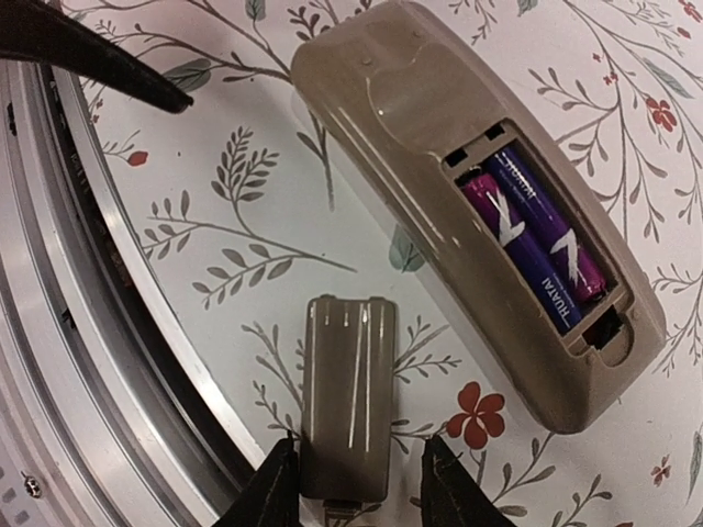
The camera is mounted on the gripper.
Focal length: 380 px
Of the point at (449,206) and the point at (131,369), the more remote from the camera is the point at (131,369).
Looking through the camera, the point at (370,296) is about 10 cm away.
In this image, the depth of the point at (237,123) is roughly 11 cm.
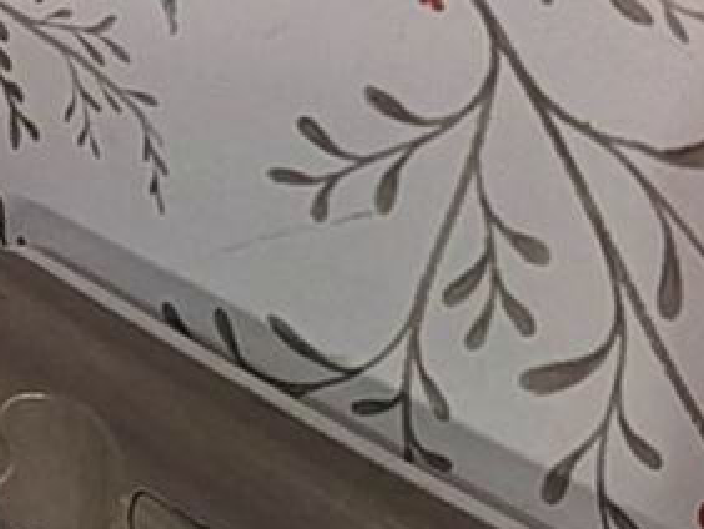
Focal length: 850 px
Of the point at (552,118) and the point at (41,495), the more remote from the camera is the point at (41,495).
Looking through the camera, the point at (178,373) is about 12 cm away.
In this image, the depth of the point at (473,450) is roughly 11 cm.
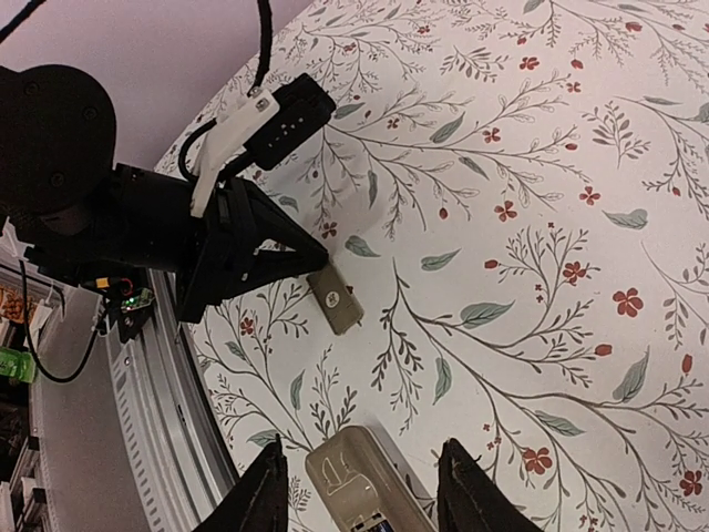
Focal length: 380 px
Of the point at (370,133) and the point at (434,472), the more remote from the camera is the point at (370,133).
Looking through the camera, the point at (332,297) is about 26 cm away.
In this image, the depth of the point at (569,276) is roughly 19 cm.
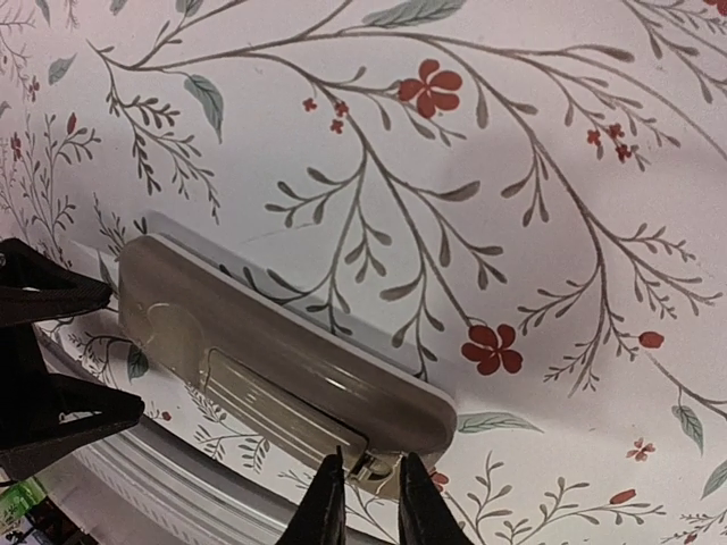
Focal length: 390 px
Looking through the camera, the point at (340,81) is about 10 cm away.
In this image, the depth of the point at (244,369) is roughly 11 cm.
